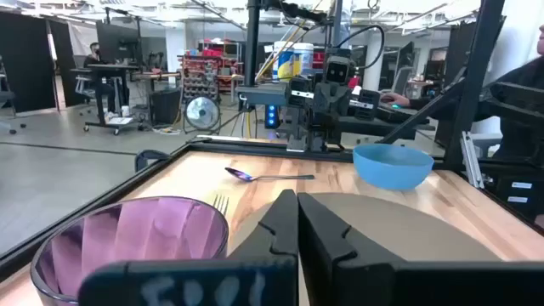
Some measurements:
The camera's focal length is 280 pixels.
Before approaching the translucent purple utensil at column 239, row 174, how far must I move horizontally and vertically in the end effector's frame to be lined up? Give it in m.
left 0.074; down 0.144

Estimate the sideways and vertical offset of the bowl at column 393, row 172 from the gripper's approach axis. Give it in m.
right 0.179; down 0.120

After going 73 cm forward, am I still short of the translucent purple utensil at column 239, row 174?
No

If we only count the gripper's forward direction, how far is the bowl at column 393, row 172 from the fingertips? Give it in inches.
12.1

